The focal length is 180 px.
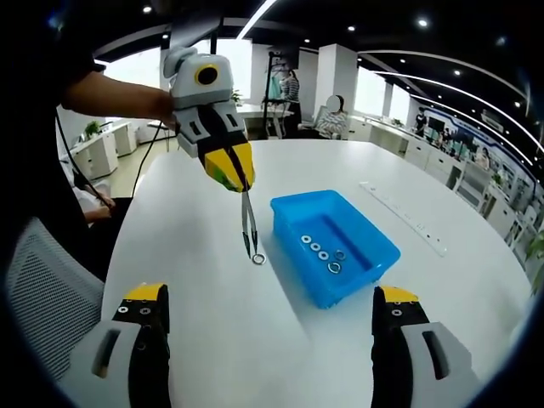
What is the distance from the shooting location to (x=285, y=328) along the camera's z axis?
16.0 cm

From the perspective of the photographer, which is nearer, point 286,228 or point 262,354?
point 262,354

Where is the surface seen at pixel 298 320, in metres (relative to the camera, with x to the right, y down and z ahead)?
(0.029, 0.123, 0.169)

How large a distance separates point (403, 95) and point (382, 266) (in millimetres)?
6859

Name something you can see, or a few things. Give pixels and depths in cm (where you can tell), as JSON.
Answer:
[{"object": "tweezers", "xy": [248, 223]}, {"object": "washer", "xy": [257, 259], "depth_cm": 23.8}]

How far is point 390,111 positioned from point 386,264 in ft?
20.758

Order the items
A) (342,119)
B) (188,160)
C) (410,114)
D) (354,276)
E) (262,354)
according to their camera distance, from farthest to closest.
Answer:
(410,114) → (342,119) → (188,160) → (354,276) → (262,354)

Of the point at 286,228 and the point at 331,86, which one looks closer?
the point at 286,228

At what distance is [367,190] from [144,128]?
457.9 centimetres

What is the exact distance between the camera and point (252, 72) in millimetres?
3336

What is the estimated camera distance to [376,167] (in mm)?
587

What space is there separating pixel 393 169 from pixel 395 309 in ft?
2.394

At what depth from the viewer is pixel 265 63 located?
327.0 centimetres

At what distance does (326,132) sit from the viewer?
2048 millimetres

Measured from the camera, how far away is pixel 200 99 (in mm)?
171

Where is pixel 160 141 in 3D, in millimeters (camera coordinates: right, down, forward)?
(-2688, -1592, 3494)

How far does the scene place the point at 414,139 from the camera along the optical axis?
178.5cm

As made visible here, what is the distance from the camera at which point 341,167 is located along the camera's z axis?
1.797ft
